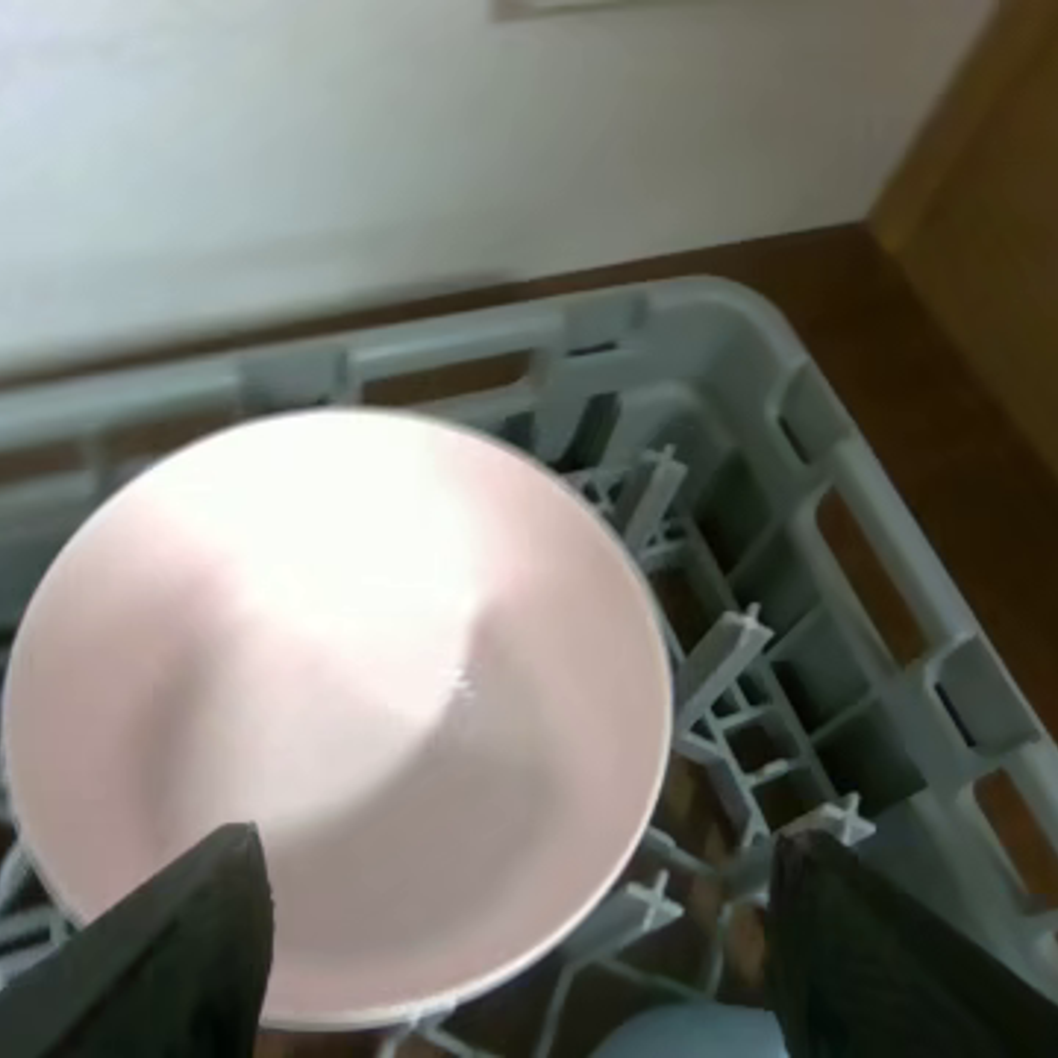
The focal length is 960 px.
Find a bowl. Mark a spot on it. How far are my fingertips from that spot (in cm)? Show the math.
Where the fingertips would meet: at (518, 876), depth ≈ 9.5 cm
Bowl: at (342, 648), depth ≈ 22.0 cm
Forward = object depth - fingertip depth = 22.0 - 9.5 = 12.5 cm
Right of the fingertips ≈ -4.1 cm
Down from the fingertips ≈ -0.7 cm
Distance = √(forward² + right² + down²) = √(12.5² + (-4.1)² + (-0.7)²) = 13.2 cm
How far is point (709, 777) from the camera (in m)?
0.313
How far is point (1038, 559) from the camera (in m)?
0.402
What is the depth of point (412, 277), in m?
0.399
